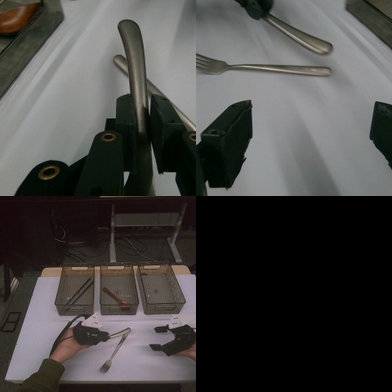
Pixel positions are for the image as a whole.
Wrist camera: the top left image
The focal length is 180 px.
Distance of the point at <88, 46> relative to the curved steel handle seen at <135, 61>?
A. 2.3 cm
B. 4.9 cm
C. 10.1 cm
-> C
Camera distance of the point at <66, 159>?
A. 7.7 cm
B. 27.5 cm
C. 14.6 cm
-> C
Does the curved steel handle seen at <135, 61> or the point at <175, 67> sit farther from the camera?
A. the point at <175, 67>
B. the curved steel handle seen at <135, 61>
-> A
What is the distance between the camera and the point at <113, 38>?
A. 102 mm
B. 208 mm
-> B
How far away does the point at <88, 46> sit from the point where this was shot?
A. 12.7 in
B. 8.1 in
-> B
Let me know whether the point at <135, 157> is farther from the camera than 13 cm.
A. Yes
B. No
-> B
